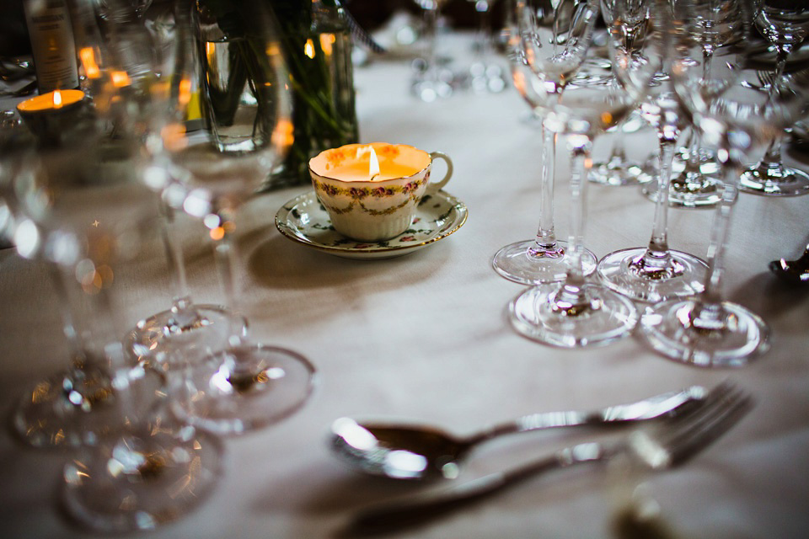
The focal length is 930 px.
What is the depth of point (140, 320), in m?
0.562
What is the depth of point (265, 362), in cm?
51.8
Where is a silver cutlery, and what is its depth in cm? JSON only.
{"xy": [635, 445], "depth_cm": 44.4}
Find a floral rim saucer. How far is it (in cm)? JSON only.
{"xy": [331, 242], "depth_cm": 62.2}
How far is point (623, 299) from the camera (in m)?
0.565
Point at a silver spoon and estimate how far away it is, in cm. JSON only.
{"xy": [452, 449], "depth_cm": 44.9}
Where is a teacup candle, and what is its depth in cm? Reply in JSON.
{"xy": [373, 186], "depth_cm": 59.7}
